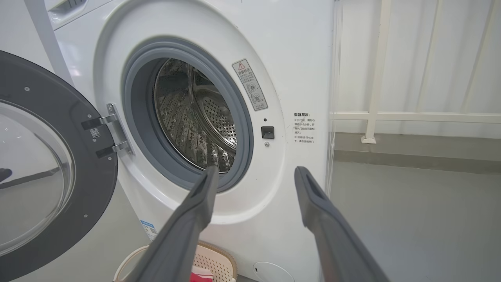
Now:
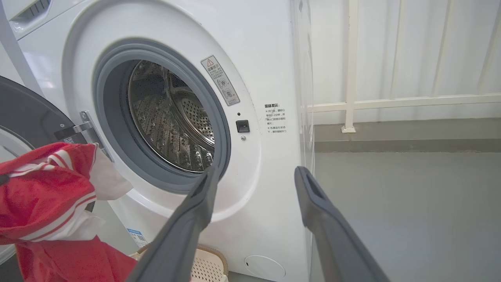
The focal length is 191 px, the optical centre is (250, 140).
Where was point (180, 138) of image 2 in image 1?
[198, 135]
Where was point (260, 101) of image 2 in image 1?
[289, 109]
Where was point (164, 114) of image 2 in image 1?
[185, 111]
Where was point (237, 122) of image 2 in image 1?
[262, 127]
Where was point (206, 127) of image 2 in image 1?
[224, 127]
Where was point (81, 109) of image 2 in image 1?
[109, 101]
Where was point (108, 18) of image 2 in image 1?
[143, 15]
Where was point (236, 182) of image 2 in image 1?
[254, 187]
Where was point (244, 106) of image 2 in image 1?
[272, 113]
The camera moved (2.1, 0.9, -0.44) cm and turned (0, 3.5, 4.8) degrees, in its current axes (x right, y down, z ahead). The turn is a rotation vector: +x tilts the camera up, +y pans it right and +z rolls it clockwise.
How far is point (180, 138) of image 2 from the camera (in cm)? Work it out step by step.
Same point in image 1: (198, 135)
Lens distortion: small
Corrected for the turn = (198, 135) rotated by (0, -3.5, -4.8) degrees = (185, 140)
Disparity in x = 185 - 180 = 5 px, too small to triangulate
Depth by eye ≈ 71.4 cm
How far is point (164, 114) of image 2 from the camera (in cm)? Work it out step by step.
Same point in image 1: (185, 111)
Lens distortion: small
Corrected for the turn = (185, 111) rotated by (0, -3.5, -4.8) degrees = (169, 116)
Disparity in x = 169 - 164 = 5 px, too small to triangulate
Depth by eye ≈ 70.1 cm
